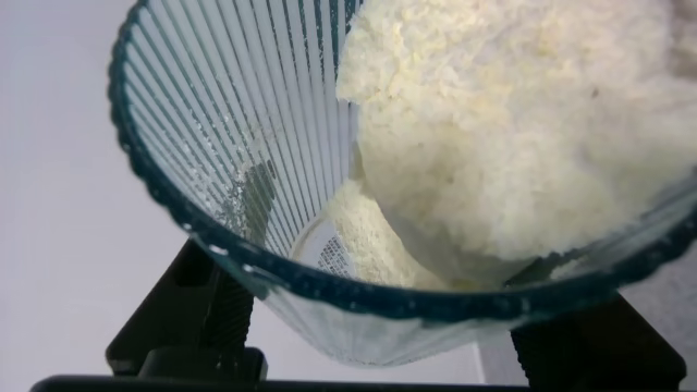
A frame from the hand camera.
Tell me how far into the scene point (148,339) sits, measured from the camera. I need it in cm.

6.8 cm

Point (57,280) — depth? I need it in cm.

41.1 cm

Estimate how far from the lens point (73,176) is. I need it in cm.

40.9 cm

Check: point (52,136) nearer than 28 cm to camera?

no

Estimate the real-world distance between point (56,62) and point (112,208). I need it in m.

0.174 m

